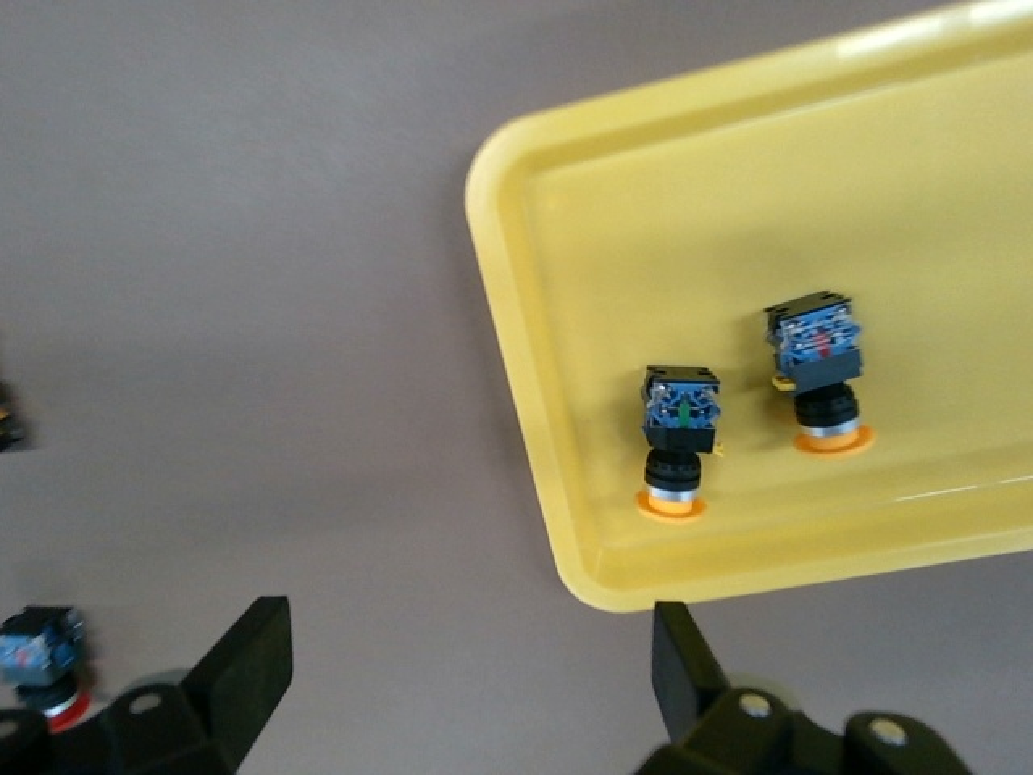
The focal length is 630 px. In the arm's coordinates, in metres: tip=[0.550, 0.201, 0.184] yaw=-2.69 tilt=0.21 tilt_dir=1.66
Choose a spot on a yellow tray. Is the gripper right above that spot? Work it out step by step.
Yellow tray: at (856, 165)
Going straight down, the gripper lands at: (519, 409)
Offset right in the picture ≈ 0.160 m
Offset up in the picture ≈ 0.117 m
Picture right, in the arm's axes = (cos(yaw), sin(yaw)) = (cos(-2.69), sin(-2.69)) = (-0.900, -0.436)
Picture up, in the arm's axes = (-sin(yaw), cos(yaw)) = (0.436, -0.900)
Move = offset right × picture right + offset up × picture up = 0.160 × (-0.900, -0.436) + 0.117 × (0.436, -0.900) = (-0.093, -0.175) m
New position = tip + move = (0.550, 0.201) + (-0.093, -0.175) = (0.457, 0.026) m
Distance to move = √((-0.093)² + (-0.175)²) = 0.198 m
Lined up (within 0.02 m)? 0.198 ≥ 0.02, so no
